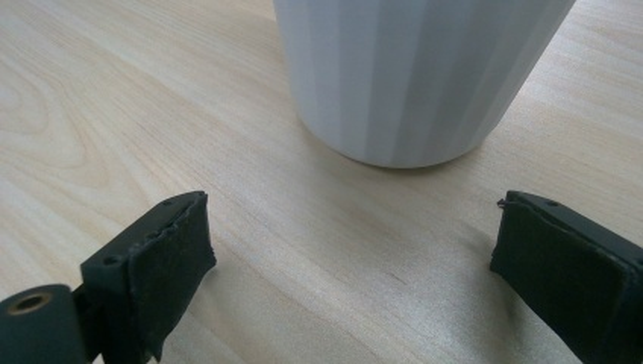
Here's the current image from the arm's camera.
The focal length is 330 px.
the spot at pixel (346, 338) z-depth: 9.1 centimeters.
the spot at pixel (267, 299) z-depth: 9.7 centimeters.
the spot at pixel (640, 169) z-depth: 11.6 centimeters.
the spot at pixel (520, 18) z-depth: 6.8 centimeters.
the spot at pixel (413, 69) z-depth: 7.7 centimeters.
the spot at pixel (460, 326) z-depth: 9.1 centimeters.
